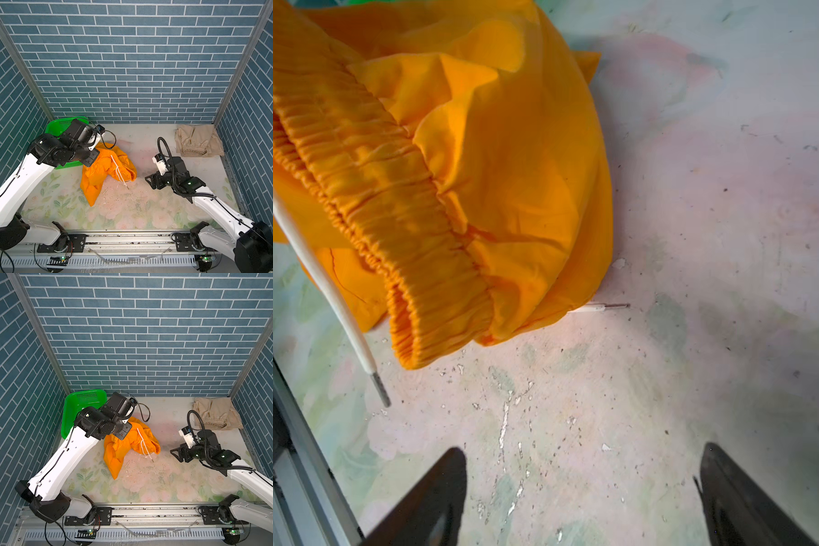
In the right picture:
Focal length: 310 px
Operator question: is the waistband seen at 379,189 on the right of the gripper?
No
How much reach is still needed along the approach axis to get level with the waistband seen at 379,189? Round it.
Measured along the approach axis, the fingertips are short of the waistband seen at 379,189 by 6 centimetres.
